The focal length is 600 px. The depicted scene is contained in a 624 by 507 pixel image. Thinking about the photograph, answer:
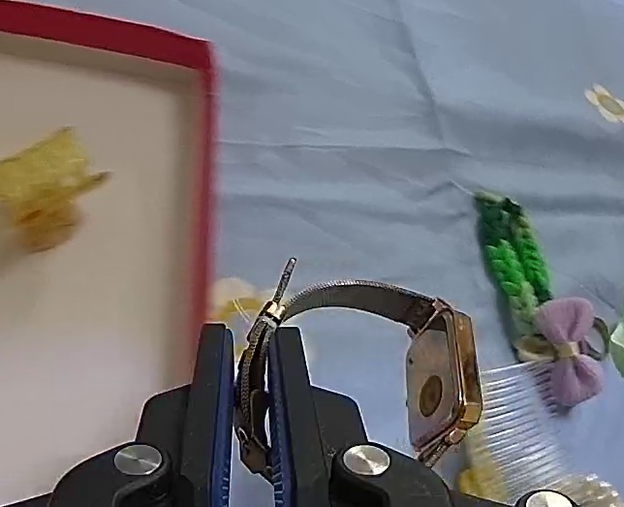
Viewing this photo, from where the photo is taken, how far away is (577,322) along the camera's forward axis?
252 millimetres

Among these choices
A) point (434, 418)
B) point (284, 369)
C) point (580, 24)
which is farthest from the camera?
point (580, 24)

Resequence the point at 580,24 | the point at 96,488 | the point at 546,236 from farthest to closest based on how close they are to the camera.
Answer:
the point at 580,24
the point at 546,236
the point at 96,488

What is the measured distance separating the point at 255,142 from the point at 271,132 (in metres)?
0.011

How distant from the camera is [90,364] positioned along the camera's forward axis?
0.617 ft

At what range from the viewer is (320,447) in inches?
3.37

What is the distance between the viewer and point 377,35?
1.064 ft

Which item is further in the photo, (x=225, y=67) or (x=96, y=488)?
(x=225, y=67)

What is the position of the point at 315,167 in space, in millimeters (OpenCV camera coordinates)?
(2, -38, 266)

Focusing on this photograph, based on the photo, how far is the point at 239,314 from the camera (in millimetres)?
219

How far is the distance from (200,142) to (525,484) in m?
0.197

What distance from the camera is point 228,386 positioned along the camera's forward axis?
0.330 feet

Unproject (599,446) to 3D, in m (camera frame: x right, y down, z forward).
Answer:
(0.139, 0.095, 0.255)

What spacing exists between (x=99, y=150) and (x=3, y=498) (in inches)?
5.46

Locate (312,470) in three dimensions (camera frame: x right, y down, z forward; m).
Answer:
(0.001, 0.031, 0.081)

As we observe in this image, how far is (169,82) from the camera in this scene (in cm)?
25.5

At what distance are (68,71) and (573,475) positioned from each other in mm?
288

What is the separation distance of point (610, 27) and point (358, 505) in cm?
53.6

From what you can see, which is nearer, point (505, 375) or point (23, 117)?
point (23, 117)

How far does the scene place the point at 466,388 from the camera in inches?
4.87

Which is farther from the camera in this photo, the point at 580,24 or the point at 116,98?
the point at 580,24

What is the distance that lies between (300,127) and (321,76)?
38 millimetres

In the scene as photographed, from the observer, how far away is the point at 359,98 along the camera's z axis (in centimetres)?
29.6
